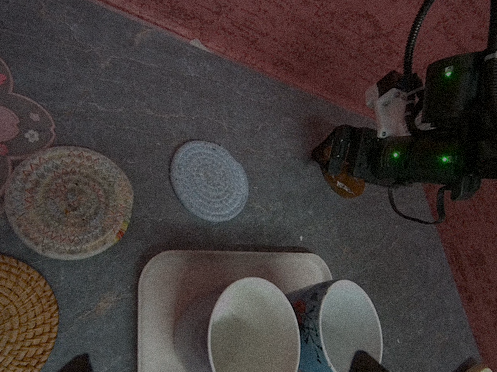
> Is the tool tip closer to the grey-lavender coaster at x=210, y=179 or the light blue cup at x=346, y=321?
The light blue cup
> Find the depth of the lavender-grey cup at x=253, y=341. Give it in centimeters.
About 26.2 centimeters
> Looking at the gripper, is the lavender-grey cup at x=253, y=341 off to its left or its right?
Right
